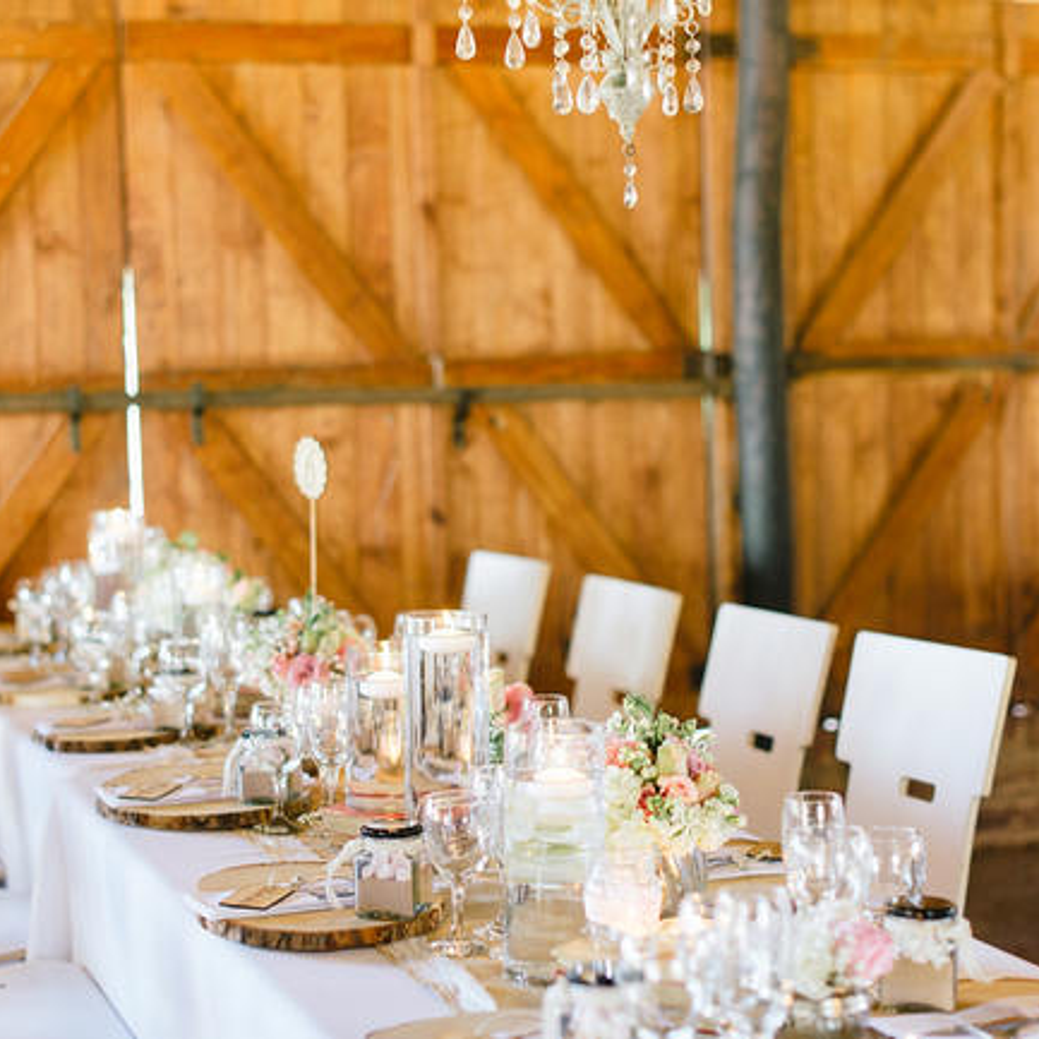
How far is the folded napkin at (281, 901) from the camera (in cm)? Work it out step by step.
Edge pixels: (195, 911), (350, 897)
True size ≈ 22.5 cm
Size in pixels = sqrt((350 - 195)^2 + (911 - 897)^2) = 156 px
Focal length ≈ 1760 px
Distance = focal length * true size / size in pixels = 1760 * 22.5 / 156 = 253.8 cm
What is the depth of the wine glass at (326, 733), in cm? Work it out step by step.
Edge pixels: (322, 680), (329, 804)
True size ≈ 22.1 cm
Size in pixels = sqrt((329 - 322)^2 + (804 - 680)^2) = 124 px
Distance = focal length * true size / size in pixels = 1760 * 22.1 / 124 = 313.7 cm
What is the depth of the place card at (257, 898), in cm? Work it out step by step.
Edge pixels: (217, 900), (297, 892)
True size ≈ 11.5 cm
Size in pixels = sqrt((297 - 217)^2 + (900 - 892)^2) = 80 px
Distance = focal length * true size / size in pixels = 1760 * 11.5 / 80 = 253.0 cm
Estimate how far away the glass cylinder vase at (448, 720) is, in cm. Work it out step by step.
Edge pixels: (441, 609), (454, 788)
True size ≈ 29.4 cm
Size in pixels = sqrt((454 - 441)^2 + (788 - 609)^2) = 179 px
Distance = focal length * true size / size in pixels = 1760 * 29.4 / 179 = 289.1 cm
